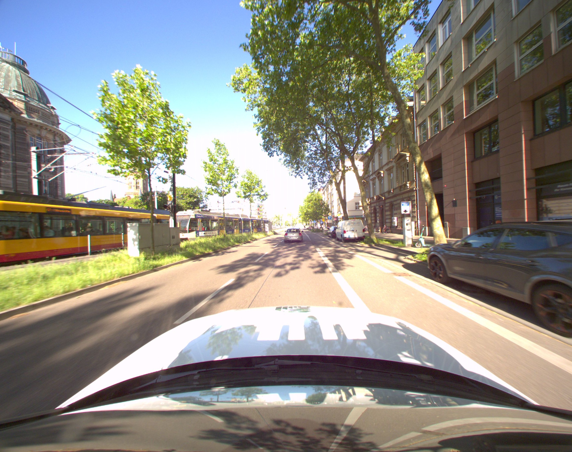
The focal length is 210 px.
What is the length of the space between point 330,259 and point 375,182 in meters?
28.5

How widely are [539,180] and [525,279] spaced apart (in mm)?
12232

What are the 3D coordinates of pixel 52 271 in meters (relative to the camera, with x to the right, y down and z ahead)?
(-7.15, 1.38, 6.44)

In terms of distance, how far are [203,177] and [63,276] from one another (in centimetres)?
1364

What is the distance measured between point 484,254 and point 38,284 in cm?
993

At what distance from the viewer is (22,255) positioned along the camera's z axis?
10171 millimetres

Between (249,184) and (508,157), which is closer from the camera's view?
(508,157)

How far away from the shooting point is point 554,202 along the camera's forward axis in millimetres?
10329

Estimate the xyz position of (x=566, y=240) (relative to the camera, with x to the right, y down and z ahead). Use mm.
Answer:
(3831, 210, 2963)

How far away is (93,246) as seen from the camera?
1382 centimetres

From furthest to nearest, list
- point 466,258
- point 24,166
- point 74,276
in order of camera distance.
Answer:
point 24,166 → point 74,276 → point 466,258

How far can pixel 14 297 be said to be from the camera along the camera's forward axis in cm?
436

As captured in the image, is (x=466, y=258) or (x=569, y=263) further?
(x=466, y=258)

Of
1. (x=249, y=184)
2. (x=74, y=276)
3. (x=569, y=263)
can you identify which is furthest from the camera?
(x=249, y=184)

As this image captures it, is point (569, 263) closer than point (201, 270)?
Yes

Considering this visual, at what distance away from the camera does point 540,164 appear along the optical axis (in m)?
10.7

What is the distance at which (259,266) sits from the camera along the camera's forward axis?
8.22 metres

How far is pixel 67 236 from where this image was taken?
478 inches

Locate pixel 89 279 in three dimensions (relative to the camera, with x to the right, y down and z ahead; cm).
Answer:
(-528, 143, 565)

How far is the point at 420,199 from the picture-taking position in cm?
2091

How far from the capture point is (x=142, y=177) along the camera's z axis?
32.9ft

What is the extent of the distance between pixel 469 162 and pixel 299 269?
15.4 m

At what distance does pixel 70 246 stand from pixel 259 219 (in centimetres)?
2918
